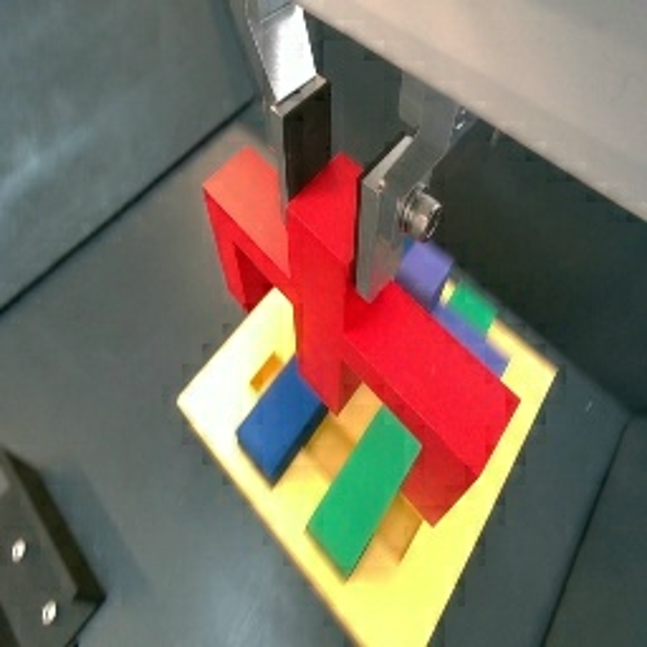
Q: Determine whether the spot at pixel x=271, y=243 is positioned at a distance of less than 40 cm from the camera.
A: Yes.
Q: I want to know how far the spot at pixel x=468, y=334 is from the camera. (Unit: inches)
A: Around 11.9 in.
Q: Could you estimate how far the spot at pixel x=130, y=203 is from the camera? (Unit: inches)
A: Around 19.1 in.
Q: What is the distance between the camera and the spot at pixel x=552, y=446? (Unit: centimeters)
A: Around 36.7 cm.
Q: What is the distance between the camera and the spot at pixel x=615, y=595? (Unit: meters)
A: Around 0.292 m.
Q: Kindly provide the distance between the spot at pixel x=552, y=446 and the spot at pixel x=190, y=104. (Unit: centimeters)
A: Around 51.0 cm.
